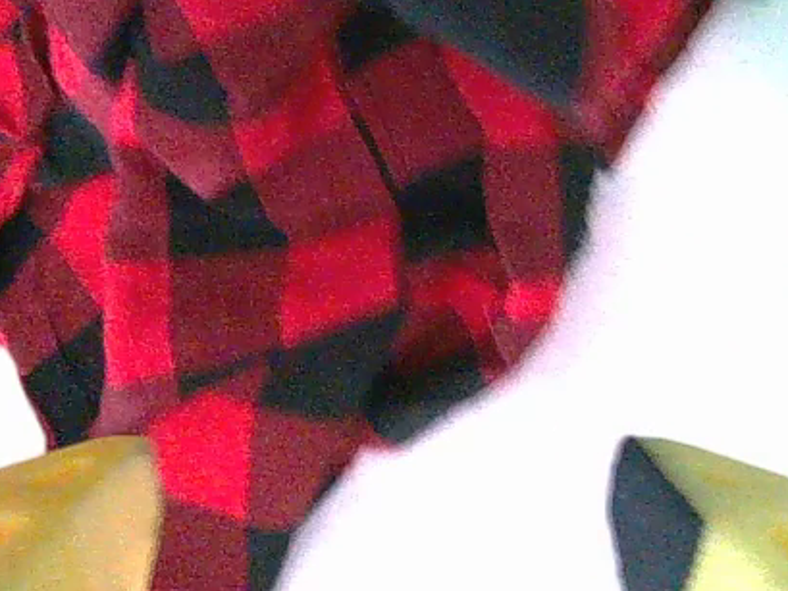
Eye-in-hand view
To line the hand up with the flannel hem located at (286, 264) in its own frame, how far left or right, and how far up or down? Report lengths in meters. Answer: left: 0.032 meters, then down: 0.052 meters
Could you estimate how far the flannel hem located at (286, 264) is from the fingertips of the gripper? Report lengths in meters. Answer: 0.149 meters
